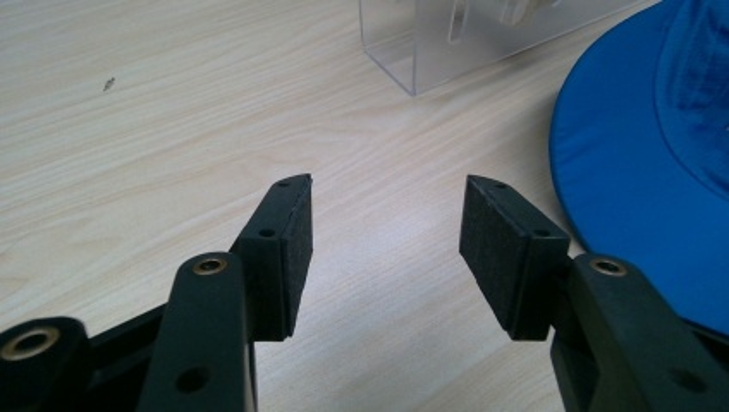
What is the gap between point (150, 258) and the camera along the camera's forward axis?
174mm

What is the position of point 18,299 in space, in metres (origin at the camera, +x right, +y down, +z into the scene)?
(-0.155, 0.042, 0.166)

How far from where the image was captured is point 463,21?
0.677 ft

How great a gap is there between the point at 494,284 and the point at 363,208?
10.0 cm

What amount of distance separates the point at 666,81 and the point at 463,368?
164 millimetres

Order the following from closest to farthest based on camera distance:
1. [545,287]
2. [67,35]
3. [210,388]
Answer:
[210,388] → [545,287] → [67,35]

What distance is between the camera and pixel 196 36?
11.58 inches

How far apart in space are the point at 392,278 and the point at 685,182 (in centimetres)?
13.3

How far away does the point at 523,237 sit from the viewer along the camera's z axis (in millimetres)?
77

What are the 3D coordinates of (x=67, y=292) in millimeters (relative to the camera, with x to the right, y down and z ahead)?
(-134, 39, 167)

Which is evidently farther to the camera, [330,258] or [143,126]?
[143,126]

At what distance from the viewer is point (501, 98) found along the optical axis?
0.746 feet

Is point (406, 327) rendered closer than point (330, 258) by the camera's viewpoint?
Yes

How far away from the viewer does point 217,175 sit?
0.668 ft

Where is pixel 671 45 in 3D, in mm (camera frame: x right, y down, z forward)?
(147, -77, 177)

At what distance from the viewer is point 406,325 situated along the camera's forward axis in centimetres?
14.9

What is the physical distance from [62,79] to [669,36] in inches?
14.86

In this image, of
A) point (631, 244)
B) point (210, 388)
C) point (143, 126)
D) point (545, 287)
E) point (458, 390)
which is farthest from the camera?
point (143, 126)

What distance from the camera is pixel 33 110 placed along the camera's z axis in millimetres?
249

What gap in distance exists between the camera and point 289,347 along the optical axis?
0.481 feet

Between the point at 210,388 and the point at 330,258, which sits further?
the point at 330,258

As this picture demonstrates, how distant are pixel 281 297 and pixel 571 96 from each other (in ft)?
0.563

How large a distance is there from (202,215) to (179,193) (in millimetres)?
22
